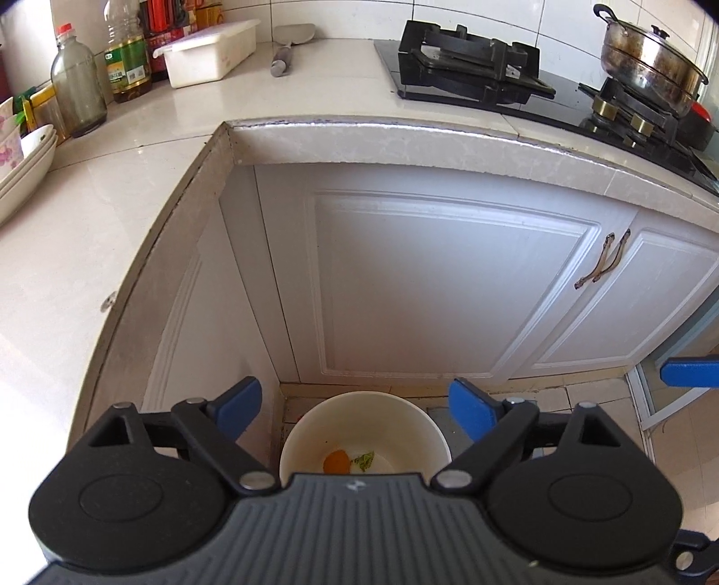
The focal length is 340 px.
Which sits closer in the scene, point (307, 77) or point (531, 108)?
point (531, 108)

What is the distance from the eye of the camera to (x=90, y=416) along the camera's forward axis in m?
0.12

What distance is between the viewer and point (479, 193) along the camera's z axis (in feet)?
1.30

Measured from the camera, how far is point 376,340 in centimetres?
70.5

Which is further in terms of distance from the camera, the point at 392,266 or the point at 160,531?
the point at 392,266

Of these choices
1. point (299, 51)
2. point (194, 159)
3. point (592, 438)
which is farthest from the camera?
point (299, 51)

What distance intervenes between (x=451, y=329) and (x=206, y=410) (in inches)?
24.36

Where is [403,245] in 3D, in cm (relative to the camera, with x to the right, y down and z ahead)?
(7.0, -8.3, 48.2)

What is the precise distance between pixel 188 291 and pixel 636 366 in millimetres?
1471

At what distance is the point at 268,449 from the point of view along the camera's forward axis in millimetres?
710

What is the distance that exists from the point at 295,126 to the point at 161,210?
0.16 meters

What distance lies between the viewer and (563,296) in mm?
568

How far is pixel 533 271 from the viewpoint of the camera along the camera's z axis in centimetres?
51.5

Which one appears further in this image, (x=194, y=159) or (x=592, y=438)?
(x=194, y=159)

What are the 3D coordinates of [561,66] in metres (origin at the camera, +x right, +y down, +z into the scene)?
(0.547, -0.625, 0.596)

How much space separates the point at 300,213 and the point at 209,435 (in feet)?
1.29

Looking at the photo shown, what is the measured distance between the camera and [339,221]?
17.68 inches

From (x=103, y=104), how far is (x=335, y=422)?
620 mm

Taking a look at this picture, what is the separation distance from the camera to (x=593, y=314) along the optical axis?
63.8cm

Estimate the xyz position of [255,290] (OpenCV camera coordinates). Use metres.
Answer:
(-0.177, -0.021, 0.575)

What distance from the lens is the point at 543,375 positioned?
2.992 ft

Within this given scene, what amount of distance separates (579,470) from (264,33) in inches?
34.99

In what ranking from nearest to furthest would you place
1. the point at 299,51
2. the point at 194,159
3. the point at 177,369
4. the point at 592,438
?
1. the point at 592,438
2. the point at 194,159
3. the point at 177,369
4. the point at 299,51
